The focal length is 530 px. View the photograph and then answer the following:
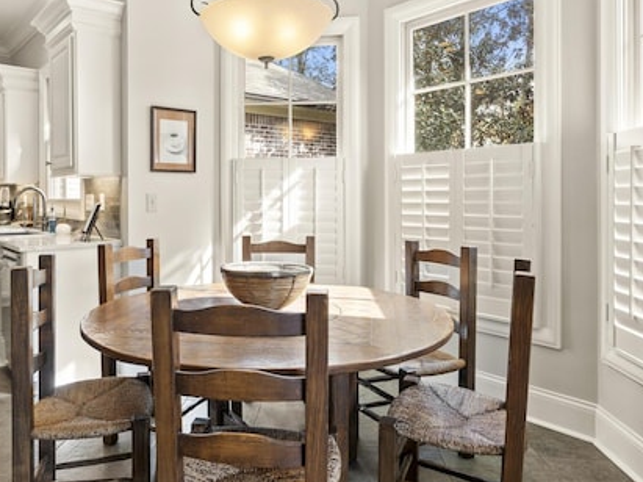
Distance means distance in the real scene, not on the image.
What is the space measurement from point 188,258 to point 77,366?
1017 mm

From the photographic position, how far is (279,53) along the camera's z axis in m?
2.10

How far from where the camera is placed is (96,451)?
2.40m

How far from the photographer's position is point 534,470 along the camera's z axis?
2453mm

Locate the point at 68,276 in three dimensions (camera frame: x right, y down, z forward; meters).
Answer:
(-1.58, 0.22, 3.16)

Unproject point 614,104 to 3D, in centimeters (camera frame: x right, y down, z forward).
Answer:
(136, -65, 262)

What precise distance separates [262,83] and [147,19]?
891 millimetres

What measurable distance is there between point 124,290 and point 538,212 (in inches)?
84.6

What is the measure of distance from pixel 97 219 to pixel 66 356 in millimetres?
1097

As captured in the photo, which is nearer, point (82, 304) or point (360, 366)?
point (360, 366)

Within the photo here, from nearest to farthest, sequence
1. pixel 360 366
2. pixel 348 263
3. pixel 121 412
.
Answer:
pixel 360 366
pixel 121 412
pixel 348 263

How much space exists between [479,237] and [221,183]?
181 centimetres

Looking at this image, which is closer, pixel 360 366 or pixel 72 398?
pixel 360 366

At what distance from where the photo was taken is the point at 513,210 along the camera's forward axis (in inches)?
118

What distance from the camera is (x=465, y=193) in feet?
10.4

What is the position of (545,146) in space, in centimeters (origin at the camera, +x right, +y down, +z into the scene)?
(117, -50, 290)

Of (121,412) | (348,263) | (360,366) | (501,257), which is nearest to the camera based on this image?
(360,366)

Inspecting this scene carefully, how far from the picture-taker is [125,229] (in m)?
3.43

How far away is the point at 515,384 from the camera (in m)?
1.63

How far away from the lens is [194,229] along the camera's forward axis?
373 centimetres

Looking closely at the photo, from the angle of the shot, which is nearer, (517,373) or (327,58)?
(517,373)

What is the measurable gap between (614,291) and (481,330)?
2.67 ft

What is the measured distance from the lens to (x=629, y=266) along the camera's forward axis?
96.2 inches
